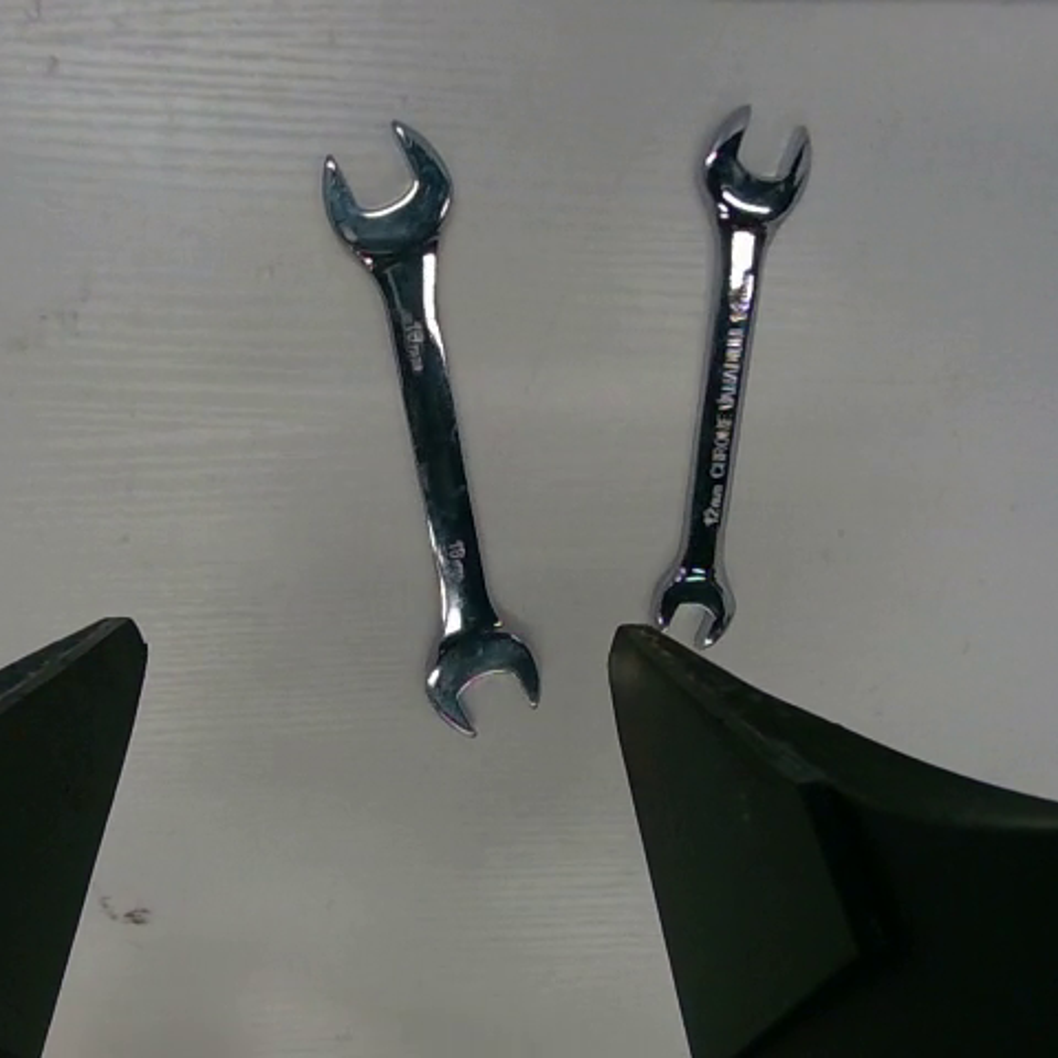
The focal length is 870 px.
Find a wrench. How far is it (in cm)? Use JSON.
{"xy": [750, 203], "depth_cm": 22.8}
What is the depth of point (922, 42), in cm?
22.0
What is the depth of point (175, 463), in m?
0.24
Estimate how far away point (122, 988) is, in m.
0.29
